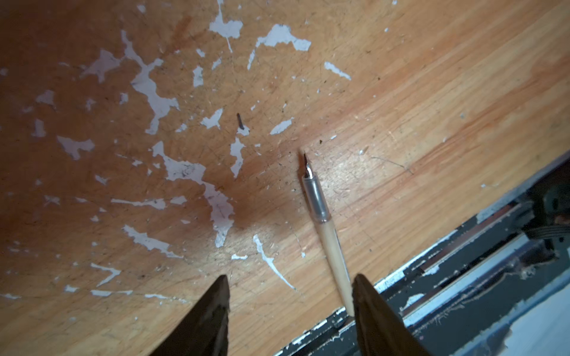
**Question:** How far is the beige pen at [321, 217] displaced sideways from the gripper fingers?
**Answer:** right 2.3 cm

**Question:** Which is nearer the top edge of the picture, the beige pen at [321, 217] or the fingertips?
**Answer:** the beige pen at [321, 217]

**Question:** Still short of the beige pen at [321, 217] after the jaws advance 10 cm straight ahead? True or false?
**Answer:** false

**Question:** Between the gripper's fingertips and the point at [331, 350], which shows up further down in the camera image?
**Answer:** the point at [331, 350]

